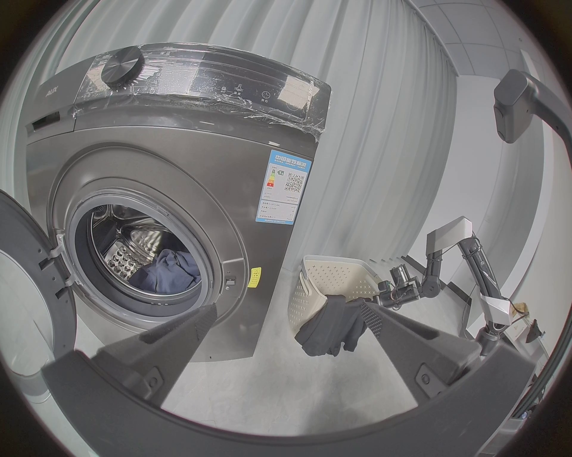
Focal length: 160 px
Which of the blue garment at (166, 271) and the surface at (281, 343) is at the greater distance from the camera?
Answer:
The surface at (281, 343) is deeper.
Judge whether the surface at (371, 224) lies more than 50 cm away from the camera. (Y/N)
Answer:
Y.
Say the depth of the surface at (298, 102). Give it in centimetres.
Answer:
About 17 cm from the camera.
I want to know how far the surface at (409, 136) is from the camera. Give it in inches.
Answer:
The camera is 37 in from the surface at (409, 136).
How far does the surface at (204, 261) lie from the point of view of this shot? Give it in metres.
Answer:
Maybe 0.25 m.
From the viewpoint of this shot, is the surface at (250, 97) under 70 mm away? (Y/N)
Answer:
N.
